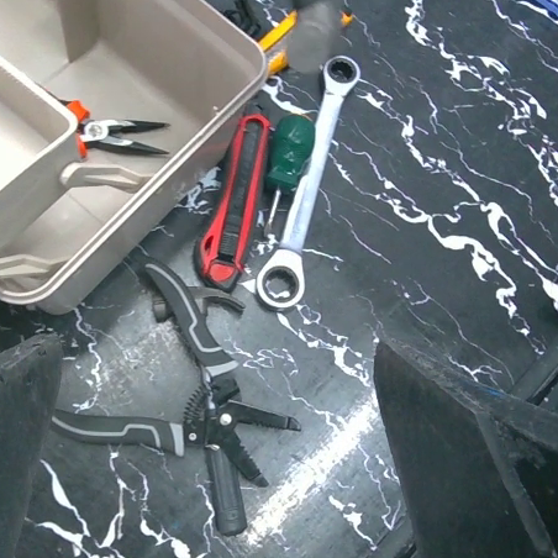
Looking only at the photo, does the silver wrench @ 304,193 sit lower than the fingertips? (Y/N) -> N
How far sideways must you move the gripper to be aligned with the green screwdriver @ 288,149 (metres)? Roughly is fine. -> right: 0.05
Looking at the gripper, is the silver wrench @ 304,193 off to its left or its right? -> right
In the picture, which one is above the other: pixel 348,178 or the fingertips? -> pixel 348,178
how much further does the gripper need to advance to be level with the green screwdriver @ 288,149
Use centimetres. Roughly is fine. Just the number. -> 25
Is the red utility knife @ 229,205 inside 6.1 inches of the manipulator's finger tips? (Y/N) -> N
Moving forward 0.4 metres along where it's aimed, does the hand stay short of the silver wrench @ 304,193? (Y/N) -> N
